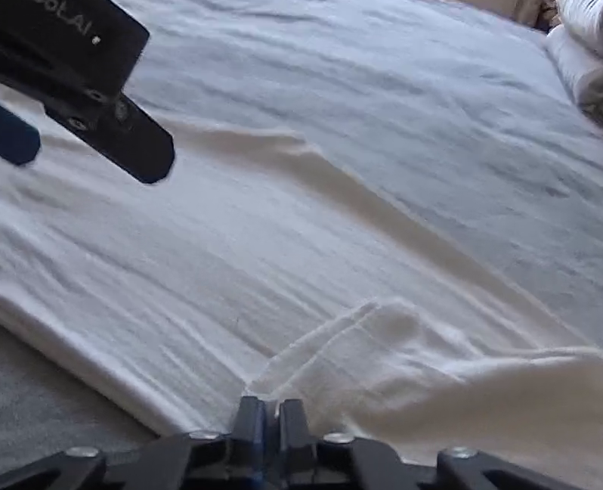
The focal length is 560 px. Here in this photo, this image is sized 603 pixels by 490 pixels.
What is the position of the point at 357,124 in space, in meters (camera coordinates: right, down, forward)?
(0.042, -0.090, 0.410)

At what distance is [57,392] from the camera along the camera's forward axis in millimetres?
155

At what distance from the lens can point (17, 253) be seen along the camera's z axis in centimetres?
19.7

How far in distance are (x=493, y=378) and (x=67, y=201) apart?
0.188m

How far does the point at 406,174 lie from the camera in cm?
35.5

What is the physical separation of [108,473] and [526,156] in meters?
0.445

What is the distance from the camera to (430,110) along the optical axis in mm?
479

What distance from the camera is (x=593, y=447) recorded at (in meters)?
0.172

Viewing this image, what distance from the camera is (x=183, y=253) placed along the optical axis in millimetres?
219

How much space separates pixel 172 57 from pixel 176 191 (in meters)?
0.245

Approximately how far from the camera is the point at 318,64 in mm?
520

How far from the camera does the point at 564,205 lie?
1.265 ft

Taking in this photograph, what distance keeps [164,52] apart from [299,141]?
8.65 inches

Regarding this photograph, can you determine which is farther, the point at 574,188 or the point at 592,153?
the point at 592,153

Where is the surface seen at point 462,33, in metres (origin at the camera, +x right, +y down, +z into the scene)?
(0.291, -0.382, 0.935)

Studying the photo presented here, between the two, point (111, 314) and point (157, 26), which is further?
point (157, 26)

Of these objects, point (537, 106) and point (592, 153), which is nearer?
point (592, 153)

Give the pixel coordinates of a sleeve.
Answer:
[480, 379]
